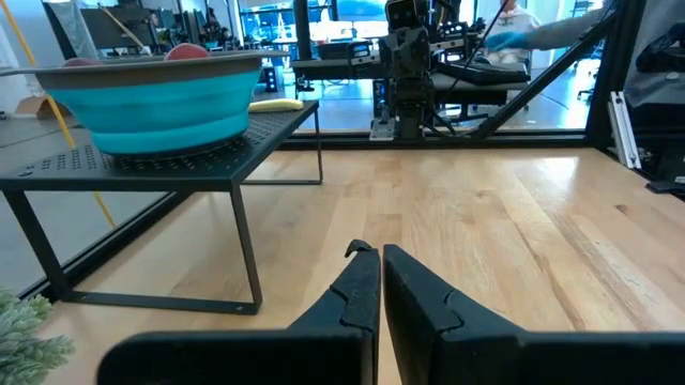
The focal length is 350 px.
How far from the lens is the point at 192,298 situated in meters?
0.332

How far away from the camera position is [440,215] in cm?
46.0

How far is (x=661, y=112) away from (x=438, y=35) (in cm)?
45.9

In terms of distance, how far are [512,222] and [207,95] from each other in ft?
1.226

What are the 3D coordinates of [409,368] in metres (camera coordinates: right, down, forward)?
(0.014, 0.037, 0.075)

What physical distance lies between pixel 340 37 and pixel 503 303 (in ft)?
3.689

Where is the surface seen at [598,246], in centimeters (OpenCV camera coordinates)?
(27.9, 5.5, 37.7)

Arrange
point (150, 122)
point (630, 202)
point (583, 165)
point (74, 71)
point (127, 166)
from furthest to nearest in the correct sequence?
point (583, 165), point (630, 202), point (127, 166), point (150, 122), point (74, 71)

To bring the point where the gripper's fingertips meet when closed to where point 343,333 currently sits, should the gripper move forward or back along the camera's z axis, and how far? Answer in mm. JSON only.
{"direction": "back", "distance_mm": 74}

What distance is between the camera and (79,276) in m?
0.369

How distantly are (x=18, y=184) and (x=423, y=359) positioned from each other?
0.362m

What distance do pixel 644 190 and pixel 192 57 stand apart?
60.1 centimetres

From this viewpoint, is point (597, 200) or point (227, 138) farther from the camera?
point (597, 200)

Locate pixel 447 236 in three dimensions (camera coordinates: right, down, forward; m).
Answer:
(0.122, 0.048, 0.412)

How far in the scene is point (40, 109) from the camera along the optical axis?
4.895 metres

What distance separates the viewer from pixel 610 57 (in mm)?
607

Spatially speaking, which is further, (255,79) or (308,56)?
(308,56)

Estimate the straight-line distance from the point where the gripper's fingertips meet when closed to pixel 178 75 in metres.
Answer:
0.222

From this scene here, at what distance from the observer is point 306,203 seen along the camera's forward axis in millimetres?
514

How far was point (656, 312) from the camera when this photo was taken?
287 millimetres

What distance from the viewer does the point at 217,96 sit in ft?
0.933

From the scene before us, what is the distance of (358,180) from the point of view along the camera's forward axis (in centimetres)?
58.4

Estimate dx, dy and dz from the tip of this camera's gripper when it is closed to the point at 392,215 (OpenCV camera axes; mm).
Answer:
(53, 7, 358)

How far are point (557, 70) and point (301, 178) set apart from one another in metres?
0.505

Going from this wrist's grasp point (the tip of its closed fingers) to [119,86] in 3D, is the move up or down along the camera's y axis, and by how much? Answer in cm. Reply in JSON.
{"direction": "up", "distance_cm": 9.7}

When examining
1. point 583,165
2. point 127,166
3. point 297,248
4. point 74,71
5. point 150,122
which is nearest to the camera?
point 74,71

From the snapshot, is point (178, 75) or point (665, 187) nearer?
point (178, 75)
